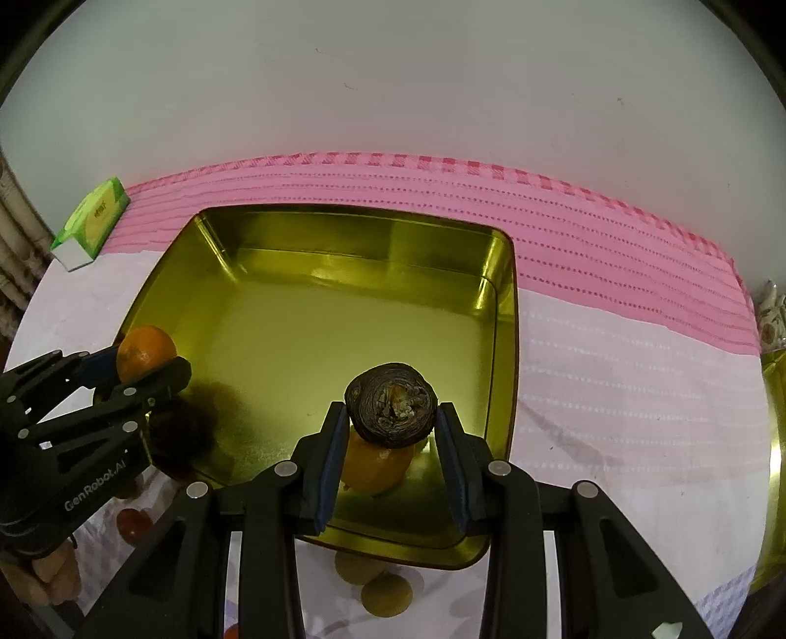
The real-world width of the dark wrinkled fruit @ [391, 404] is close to 3.3 cm.
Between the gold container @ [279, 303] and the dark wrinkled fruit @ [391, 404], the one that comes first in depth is the dark wrinkled fruit.
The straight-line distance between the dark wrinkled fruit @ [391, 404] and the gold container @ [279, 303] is 13.3 cm.
